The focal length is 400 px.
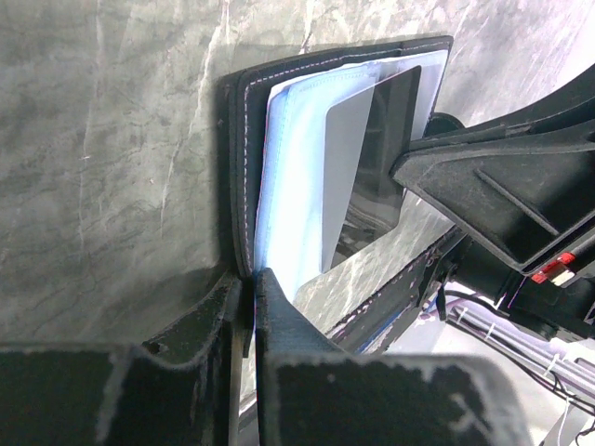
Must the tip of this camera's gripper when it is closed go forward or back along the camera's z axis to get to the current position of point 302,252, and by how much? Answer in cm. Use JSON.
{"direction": "forward", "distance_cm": 1.9}

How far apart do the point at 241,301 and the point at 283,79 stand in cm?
6.6

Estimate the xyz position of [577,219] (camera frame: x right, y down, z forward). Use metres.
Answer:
(0.124, -0.001, 0.186)

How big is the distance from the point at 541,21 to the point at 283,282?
34.6 centimetres

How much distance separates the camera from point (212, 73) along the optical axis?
0.102 m

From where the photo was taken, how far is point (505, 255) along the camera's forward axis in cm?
19.9

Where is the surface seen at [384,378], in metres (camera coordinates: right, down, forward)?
(0.007, 0.013, 0.033)

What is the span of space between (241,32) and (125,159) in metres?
0.045

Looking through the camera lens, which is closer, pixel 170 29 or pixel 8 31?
pixel 8 31

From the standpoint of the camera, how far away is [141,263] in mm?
111

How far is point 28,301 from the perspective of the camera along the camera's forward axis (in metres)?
0.088

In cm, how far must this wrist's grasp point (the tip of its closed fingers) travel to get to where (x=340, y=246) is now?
6.2

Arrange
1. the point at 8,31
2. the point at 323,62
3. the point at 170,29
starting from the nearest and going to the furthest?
the point at 8,31 → the point at 170,29 → the point at 323,62

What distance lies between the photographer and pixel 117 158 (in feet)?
0.297

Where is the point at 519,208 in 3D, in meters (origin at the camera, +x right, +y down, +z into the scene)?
(0.104, -0.007, 0.195)

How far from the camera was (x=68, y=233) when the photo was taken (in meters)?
0.088

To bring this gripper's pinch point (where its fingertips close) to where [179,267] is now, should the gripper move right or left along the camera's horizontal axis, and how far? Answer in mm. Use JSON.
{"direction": "left", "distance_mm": 20}

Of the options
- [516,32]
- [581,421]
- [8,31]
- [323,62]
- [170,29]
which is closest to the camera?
[8,31]

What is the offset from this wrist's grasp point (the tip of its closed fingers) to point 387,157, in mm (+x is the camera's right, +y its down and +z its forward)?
(58, -49, 41)

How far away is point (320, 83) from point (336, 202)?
5.6cm

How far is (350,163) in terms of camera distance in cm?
16.6

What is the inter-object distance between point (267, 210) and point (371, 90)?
6.4 centimetres

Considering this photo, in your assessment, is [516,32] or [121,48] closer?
[121,48]

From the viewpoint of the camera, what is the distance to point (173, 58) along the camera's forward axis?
91 mm

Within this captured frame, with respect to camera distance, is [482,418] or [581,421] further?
[581,421]

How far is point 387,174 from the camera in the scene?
0.644 feet

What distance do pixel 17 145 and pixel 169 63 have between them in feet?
0.123
